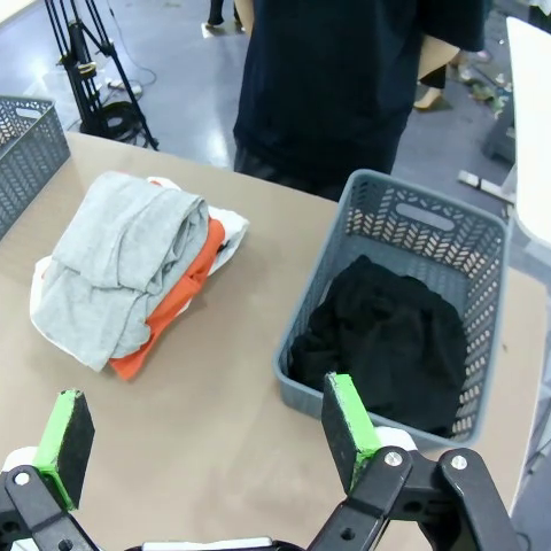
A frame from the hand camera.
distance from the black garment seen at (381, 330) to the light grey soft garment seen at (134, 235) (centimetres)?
31.2 cm
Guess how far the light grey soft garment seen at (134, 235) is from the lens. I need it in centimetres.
49.1 cm
